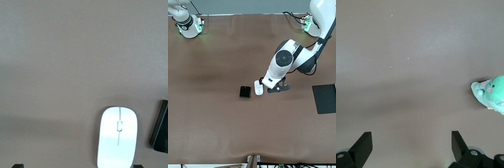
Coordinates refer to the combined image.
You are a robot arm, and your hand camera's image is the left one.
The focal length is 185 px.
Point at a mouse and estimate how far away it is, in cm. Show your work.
Position in the image: (117, 139)
Edge pixels: (98, 138), (136, 141)
Apparent span = √((136 - 98)² + (141 - 138)²) = 38 px
True span ≈ 5.9 cm
Distance = focal length · true span / apparent span = 185 · 5.9 / 38 = 28.7 cm
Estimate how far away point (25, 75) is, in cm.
27.6
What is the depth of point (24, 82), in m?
0.278
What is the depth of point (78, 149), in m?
0.306
